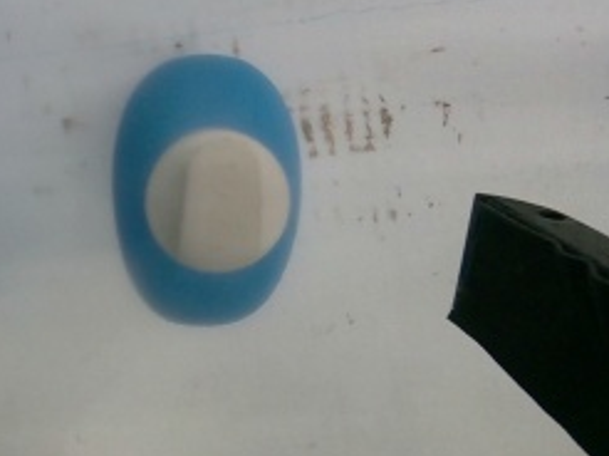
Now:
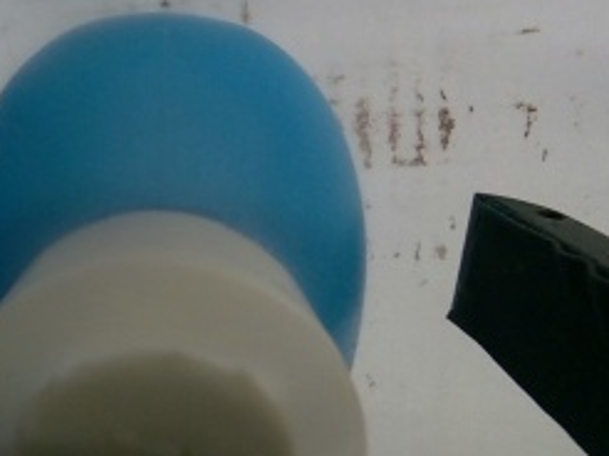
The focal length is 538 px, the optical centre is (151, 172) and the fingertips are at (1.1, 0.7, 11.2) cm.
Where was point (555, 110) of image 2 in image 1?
[463, 104]
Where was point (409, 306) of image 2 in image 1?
[374, 256]
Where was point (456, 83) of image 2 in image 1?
[390, 89]
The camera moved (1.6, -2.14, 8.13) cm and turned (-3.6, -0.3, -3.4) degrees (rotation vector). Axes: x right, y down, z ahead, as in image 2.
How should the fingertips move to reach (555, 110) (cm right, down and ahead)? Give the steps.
In image 1: (463, 104)
Lens distortion: small
With the camera's turn undone = (463, 104) rotated by (3.6, 0.3, 3.4) degrees = (474, 88)
Parallax in x = 474 - 555 = -81 px
Pixels from centre = 474 - 151 = 323 px
Depth = (focal length * move right - pixels from centre * move ahead) / parallax = (538 * 1.6 - 323 * 8.13) / (-81) = (860.8 - 2625.99) / (-81) = -1765.19 / (-81) = 21.8 cm
Right of the camera: about 16.6 cm
Down from the camera: about -2.6 cm
Offset = (right, down, depth) - fingertips = (16.6, -2.6, 21.8) - (1.1, 0.7, 11.2) = (15.5, -3.3, 10.6) cm
Would closing now pinch that exact spot? no
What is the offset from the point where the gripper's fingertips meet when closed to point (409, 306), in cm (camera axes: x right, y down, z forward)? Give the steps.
In image 1: (374, 256)
Lens distortion: small
With the camera's turn undone = (374, 256) rotated by (3.6, 0.3, 3.4) degrees = (371, 235)
Parallax in y = 235 - 306 = -71 px
Pixels from centre = 235 - 172 = 63 px
Depth = (focal length * move down - pixels from centre * move ahead) / parallax = (538 * (-2.14) - 63 * 8.13) / (-71) = (-1151.32 - 512.19) / (-71) = -1663.51 / (-71) = 23.4 cm
Right of the camera = (x - centre x) * depth / focal length = (409 - 151) * 23.4 / 538 = 11.2 cm
Down from the camera = (y - centre y) * depth / focal length = (306 - 172) * 23.4 / 538 = 5.8 cm
Offset = (right, down, depth) - fingertips = (11.2, 5.8, 23.4) - (1.1, 0.7, 11.2) = (10.1, 5.1, 12.2) cm
Would closing now pinch that exact spot? no
